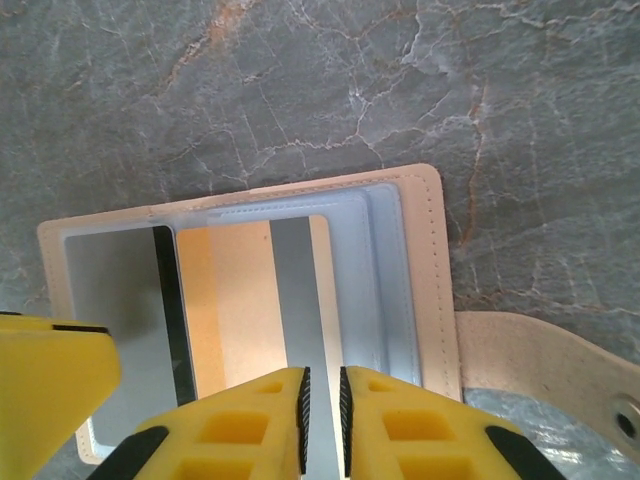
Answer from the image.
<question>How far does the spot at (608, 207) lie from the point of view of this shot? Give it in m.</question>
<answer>0.093 m</answer>
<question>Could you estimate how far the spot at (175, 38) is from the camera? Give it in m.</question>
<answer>0.134 m</answer>
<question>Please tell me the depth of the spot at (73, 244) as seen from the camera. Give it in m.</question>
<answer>0.159 m</answer>
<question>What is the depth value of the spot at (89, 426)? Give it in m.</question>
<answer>0.161 m</answer>
